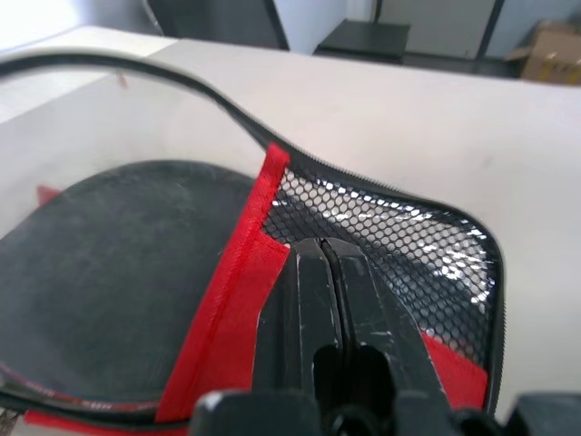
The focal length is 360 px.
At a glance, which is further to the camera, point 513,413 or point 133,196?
point 133,196

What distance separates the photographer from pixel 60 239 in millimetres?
208

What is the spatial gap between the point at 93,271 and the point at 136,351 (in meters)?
0.058

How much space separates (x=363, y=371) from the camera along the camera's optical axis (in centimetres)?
6.1

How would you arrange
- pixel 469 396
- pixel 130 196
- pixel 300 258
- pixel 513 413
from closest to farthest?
pixel 513 413 → pixel 300 258 → pixel 469 396 → pixel 130 196

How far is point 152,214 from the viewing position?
22.0 cm

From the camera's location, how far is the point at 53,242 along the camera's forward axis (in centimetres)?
20.7

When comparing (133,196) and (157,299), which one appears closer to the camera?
(157,299)

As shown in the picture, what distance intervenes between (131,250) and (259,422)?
6.71 inches

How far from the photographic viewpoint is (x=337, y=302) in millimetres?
67

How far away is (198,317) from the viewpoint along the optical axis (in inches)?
4.75

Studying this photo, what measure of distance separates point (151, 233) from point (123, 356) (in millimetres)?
76

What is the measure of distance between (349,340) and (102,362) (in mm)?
128

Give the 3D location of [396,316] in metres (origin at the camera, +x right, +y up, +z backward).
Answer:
(0.020, -0.018, -0.066)

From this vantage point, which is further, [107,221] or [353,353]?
[107,221]

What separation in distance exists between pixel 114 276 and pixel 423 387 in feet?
0.550

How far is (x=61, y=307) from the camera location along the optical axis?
16.8 centimetres

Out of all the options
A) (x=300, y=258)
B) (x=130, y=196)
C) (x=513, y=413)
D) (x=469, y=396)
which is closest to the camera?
(x=513, y=413)

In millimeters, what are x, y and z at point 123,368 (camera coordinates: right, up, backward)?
(-68, -60, -144)

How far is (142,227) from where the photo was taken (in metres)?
0.210

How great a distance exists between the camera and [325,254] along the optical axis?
0.264 ft

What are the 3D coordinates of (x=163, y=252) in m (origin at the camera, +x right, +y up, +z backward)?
(-0.068, -0.018, -0.195)
